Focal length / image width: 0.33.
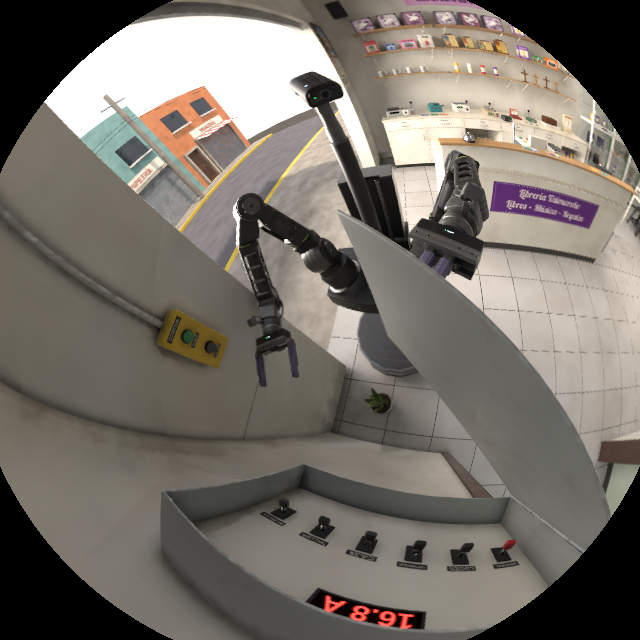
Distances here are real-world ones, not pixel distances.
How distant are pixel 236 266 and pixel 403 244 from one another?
2.81 metres

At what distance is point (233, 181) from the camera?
240.09 inches

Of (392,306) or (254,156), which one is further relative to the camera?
(254,156)

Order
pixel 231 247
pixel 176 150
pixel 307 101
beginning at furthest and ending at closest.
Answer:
pixel 176 150, pixel 231 247, pixel 307 101

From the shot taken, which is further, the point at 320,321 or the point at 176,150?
the point at 176,150

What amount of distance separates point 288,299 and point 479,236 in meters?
2.04

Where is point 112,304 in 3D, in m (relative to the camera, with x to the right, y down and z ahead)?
(-0.477, -0.036, 0.320)

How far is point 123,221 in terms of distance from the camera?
311 mm

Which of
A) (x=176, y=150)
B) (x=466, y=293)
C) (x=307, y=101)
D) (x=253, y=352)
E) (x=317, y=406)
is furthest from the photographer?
(x=176, y=150)

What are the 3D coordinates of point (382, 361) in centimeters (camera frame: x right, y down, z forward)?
(40.6, 26.9, 131.9)

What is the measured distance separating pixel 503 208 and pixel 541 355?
1.20 metres

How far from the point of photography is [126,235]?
1.075 ft

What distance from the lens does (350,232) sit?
17.5 centimetres

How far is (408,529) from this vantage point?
19.7cm

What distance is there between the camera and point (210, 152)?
7.33 meters

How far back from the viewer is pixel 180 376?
1.628 feet

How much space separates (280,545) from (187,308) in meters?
0.58

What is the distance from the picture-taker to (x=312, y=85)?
0.23m

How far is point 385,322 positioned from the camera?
0.33 metres

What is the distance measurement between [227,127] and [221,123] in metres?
0.74

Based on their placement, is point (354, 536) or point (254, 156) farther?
point (254, 156)

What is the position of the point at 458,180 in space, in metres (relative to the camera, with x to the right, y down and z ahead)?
(0.283, -0.285, 0.302)

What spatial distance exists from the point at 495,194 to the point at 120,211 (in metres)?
2.08
